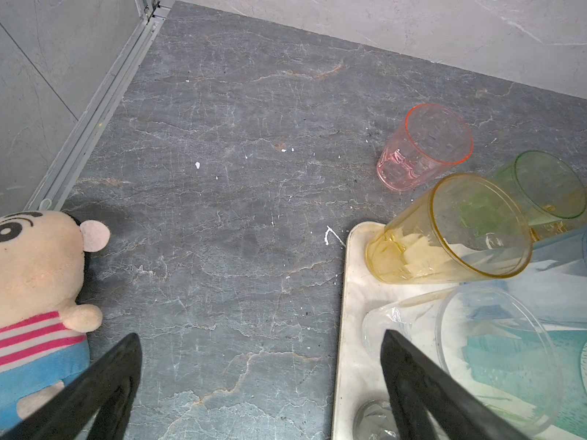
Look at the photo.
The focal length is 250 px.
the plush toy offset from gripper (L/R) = 21.3 cm to the left.
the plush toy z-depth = 19.9 cm.
